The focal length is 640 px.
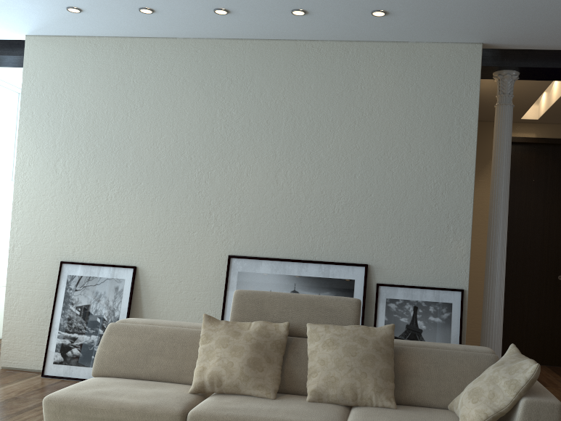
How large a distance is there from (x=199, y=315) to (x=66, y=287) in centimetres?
121

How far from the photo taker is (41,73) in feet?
19.5

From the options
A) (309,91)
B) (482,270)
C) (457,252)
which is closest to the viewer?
(457,252)

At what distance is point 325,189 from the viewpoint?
5.38 meters

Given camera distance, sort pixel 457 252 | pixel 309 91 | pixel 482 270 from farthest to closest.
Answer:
pixel 482 270 > pixel 309 91 > pixel 457 252

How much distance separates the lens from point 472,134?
519 cm

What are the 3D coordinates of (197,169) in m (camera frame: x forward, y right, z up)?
(5.60, -0.72, 0.35)

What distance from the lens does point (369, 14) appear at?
483cm

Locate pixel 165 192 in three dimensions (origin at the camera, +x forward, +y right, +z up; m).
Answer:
(5.63, -1.00, 0.15)

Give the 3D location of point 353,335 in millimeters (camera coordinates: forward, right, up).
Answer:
(3588, 413, -705)

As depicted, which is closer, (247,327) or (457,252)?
(247,327)

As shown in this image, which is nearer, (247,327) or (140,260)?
(247,327)

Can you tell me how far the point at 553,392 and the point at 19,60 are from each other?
241 inches

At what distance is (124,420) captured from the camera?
324 cm

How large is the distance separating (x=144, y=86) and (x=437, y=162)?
2.62 m

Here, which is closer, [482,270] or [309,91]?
[309,91]

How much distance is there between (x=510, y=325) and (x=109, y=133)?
5.28 meters

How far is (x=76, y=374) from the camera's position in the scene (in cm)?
547

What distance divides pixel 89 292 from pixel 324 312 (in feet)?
8.67

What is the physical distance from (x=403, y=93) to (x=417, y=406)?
2757 mm

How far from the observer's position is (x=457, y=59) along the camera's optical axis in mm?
5255

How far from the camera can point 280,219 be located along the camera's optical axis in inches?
214

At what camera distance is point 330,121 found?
5413mm
